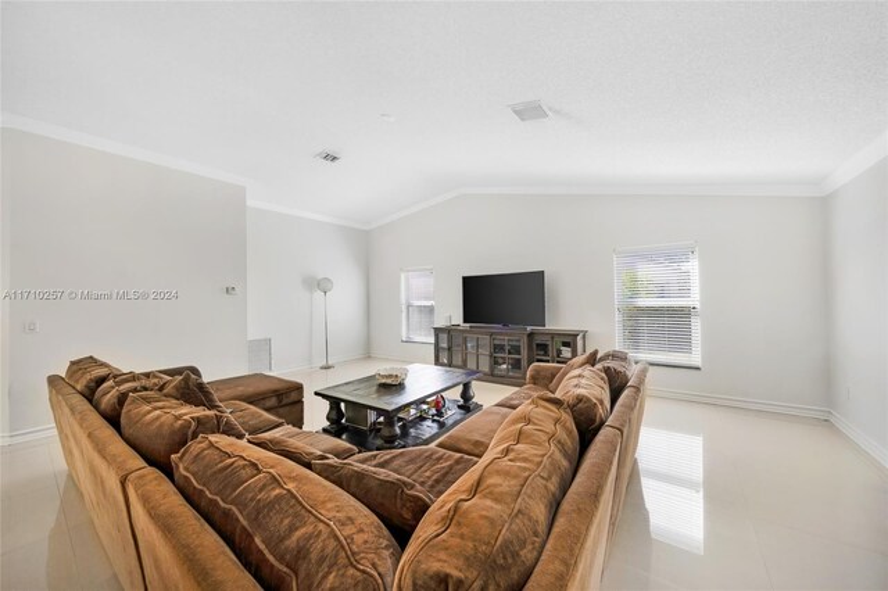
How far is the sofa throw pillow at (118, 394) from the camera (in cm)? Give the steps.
Edges: (105, 420), (162, 371)
True size ≈ 36.5 cm
Size in the image = √((162 − 105)² + (420 − 371)²) = 75 px
Focal length ≈ 380 px
Distance from the camera = focal length × true size / size in the image = 380 × 36.5 / 75 = 184.9 cm
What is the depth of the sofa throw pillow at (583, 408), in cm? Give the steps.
Edges: (572, 369), (603, 425)
True size ≈ 25.3 cm
Size in the image = √((603 − 572)² + (425 − 369)²) = 64 px
Distance from the camera = focal length × true size / size in the image = 380 × 25.3 / 64 = 150.2 cm
